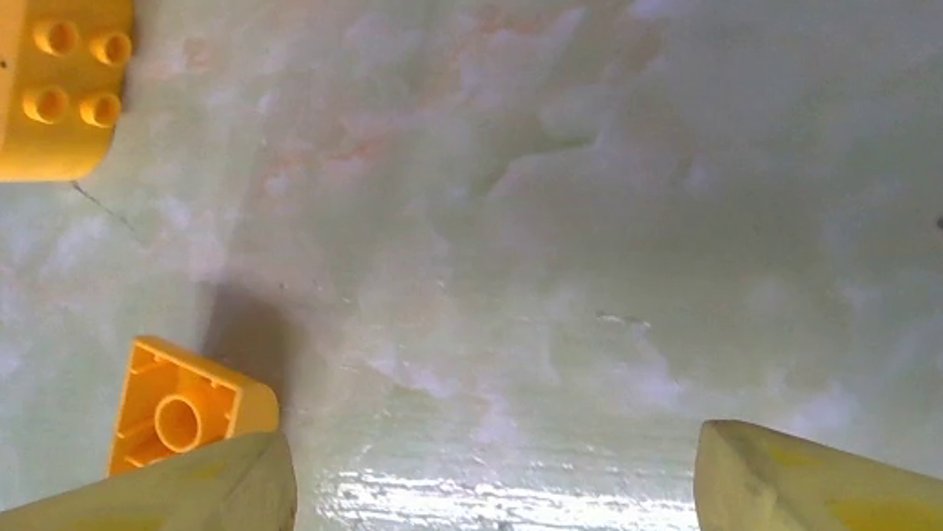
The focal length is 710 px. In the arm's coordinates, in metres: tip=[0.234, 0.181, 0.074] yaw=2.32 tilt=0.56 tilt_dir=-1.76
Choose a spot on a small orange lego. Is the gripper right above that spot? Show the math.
Small orange lego: pixel (179, 411)
Spot straight below the gripper: (595, 355)
Error right in the image ≈ -0.092 m
Error up in the image ≈ -0.013 m
Image right, in the arm's axes = (cos(yaw), sin(yaw)) = (cos(2.32), sin(2.32)) = (-0.681, 0.732)
Image up, in the arm's axes = (-sin(yaw), cos(yaw)) = (-0.732, -0.681)
Move = error right × image right + error up × image up = -0.092 × (-0.681, 0.732) + (-0.013) × (-0.732, -0.681) = (0.072, -0.058) m
Goal = tip + move = (0.234, 0.181) + (0.072, -0.058) = (0.306, 0.123) m
Distance to move = √(0.072² + (-0.058)²) = 0.092 m
Lined up (within 0.02 m)? 0.092 ≥ 0.02, so no
